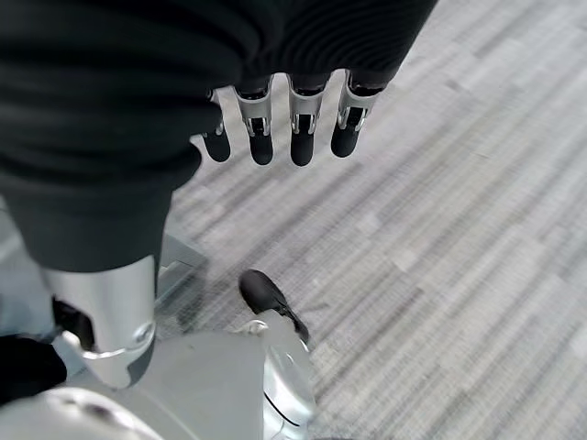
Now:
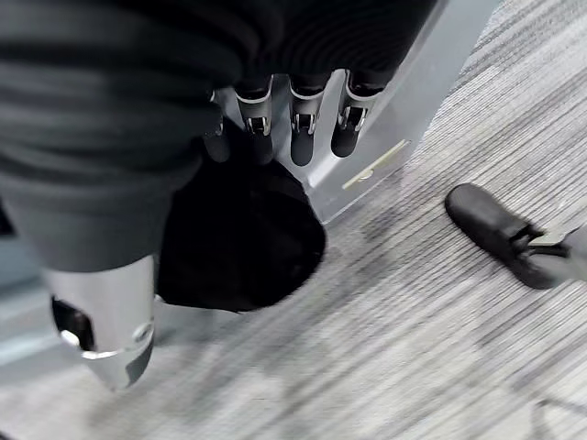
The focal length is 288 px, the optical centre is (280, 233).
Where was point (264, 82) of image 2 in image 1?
on the gripper
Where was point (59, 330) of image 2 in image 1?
on the gripper
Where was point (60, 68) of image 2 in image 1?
on the gripper
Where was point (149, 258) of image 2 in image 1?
on the gripper
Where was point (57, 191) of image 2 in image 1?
on the gripper
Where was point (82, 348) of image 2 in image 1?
on the gripper
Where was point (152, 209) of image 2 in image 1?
on the gripper
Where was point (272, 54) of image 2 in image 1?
on the gripper
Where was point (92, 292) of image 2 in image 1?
on the gripper
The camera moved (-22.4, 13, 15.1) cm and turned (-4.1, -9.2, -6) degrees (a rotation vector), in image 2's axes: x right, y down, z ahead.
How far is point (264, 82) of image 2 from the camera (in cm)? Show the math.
Same point in image 1: it moves with the camera, so can't triangulate
Depth ≈ 12.4 cm
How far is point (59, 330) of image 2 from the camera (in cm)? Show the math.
Same point in image 1: it moves with the camera, so can't triangulate
Depth ≈ 8.7 cm
